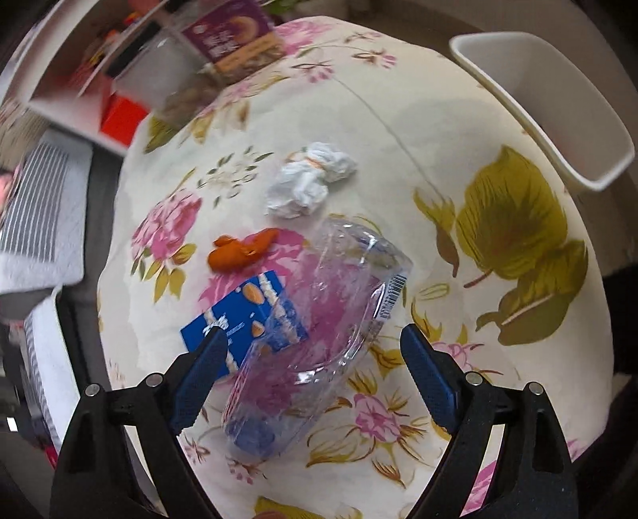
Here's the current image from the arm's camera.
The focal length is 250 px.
What is the camera-relative position of the white tissue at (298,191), in cm, with the axes x right, y down, z forward? (-1.0, -4.5, 14.9)
